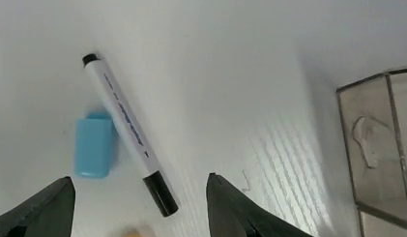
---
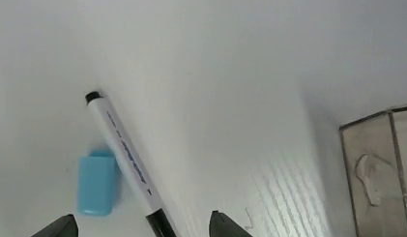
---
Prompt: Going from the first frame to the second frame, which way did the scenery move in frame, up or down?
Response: Down

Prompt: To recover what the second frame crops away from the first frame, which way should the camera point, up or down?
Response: Down

